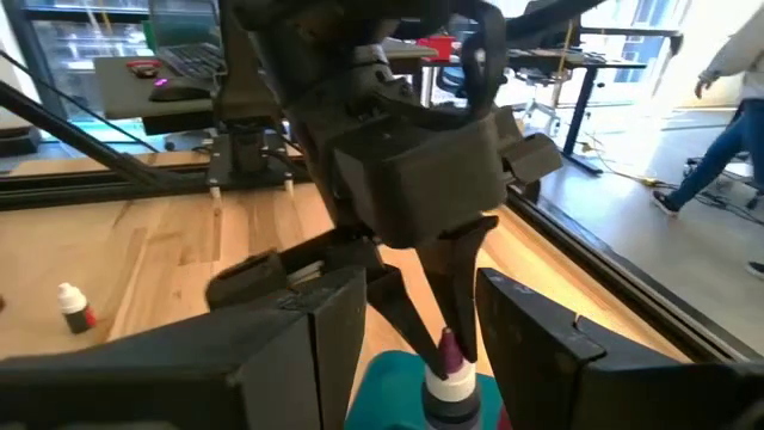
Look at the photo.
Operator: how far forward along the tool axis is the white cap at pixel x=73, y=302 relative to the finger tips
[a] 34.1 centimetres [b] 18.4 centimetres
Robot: [b] 18.4 centimetres
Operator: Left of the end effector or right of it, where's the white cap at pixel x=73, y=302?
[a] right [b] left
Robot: [b] left
